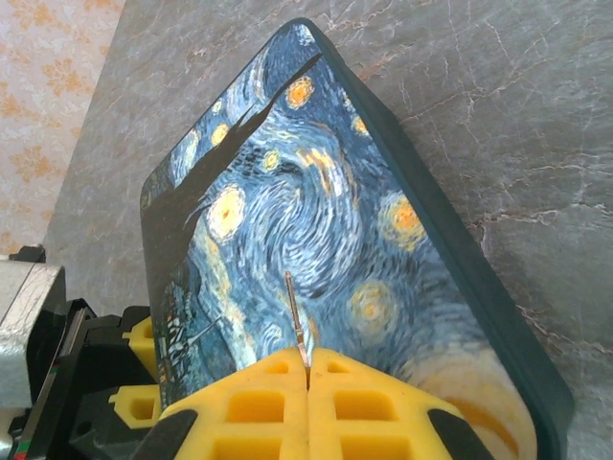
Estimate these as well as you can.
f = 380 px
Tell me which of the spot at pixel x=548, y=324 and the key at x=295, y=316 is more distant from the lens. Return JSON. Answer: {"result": "spot at pixel x=548, y=324"}
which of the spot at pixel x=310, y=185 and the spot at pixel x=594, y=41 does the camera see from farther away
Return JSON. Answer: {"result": "spot at pixel x=594, y=41"}
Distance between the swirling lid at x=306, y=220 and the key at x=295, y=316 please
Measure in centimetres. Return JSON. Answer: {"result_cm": 3.0}
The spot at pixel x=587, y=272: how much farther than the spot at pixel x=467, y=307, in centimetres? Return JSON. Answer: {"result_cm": 4.8}
